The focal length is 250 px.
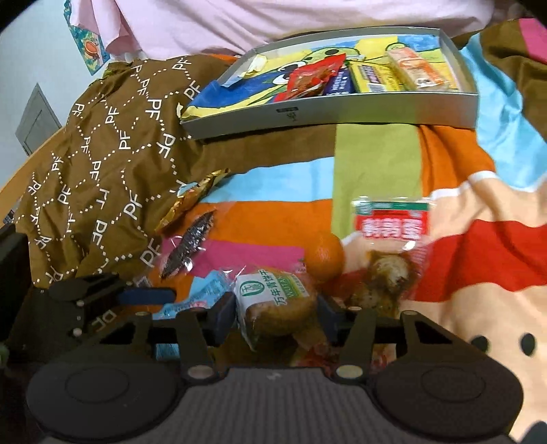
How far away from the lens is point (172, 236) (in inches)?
10.39

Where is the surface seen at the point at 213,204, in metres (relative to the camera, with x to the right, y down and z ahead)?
(-0.065, -0.034, 0.257)

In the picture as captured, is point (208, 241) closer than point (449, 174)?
No

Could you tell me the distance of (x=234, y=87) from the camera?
36.2 centimetres

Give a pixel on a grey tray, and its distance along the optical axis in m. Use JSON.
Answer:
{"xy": [328, 116], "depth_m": 0.219}

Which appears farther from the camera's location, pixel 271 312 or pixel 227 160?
pixel 227 160

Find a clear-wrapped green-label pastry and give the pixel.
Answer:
[273,301]

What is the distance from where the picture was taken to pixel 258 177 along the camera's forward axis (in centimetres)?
24.9

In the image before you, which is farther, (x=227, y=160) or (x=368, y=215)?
(x=227, y=160)

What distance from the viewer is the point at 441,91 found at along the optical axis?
0.477 feet

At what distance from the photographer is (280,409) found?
0.043 meters

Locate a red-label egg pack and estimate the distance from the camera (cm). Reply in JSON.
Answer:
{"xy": [389, 246], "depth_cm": 17.4}

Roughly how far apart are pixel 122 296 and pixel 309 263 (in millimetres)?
168

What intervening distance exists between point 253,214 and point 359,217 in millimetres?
95

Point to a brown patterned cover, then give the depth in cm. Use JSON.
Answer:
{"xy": [102, 178], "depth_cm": 31.8}

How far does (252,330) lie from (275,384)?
73 millimetres

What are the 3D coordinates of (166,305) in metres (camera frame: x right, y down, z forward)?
(-0.105, 0.066, 0.221)

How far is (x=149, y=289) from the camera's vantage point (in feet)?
0.709

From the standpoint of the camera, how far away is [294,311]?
127 millimetres

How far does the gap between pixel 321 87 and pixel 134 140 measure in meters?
0.271

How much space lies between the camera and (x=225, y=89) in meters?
0.351
